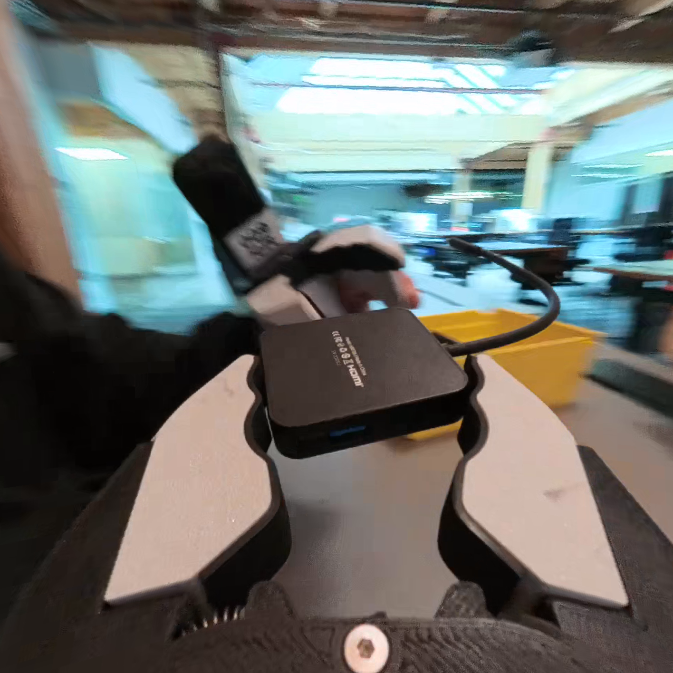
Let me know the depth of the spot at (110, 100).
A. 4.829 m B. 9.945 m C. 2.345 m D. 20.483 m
A
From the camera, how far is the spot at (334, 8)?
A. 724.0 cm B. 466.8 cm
B
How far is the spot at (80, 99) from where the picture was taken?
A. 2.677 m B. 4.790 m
B
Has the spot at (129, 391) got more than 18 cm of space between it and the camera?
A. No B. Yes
B
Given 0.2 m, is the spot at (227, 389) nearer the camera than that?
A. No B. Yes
B
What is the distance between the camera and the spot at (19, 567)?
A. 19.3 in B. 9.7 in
B
